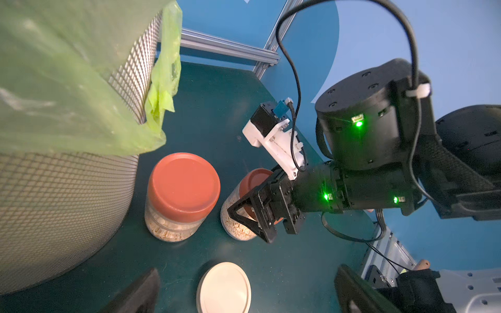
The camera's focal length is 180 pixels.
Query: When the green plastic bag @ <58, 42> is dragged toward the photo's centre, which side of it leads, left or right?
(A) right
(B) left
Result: (A) right
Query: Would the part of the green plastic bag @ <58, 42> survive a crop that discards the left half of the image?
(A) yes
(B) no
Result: (B) no
